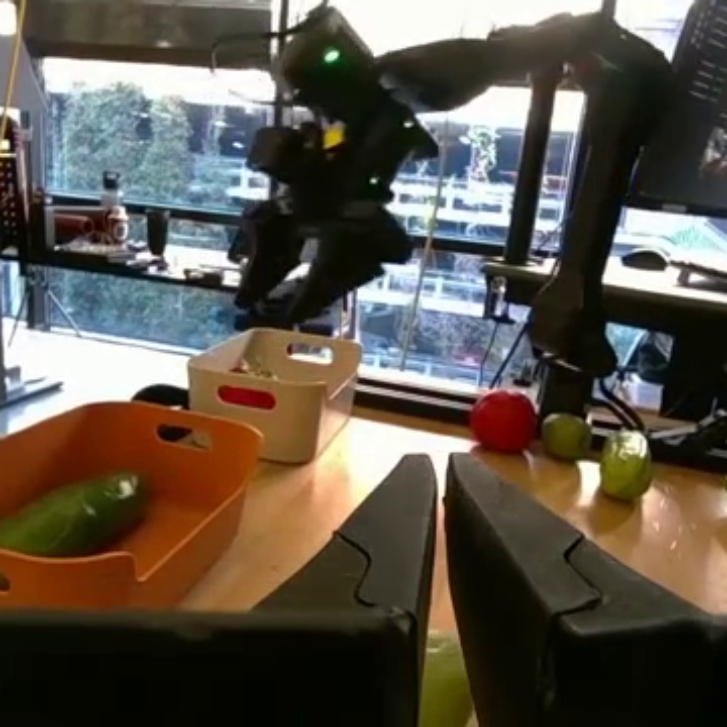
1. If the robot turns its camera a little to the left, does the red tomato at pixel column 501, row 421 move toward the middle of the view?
No.
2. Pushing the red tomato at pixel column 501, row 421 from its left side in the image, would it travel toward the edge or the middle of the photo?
The edge.
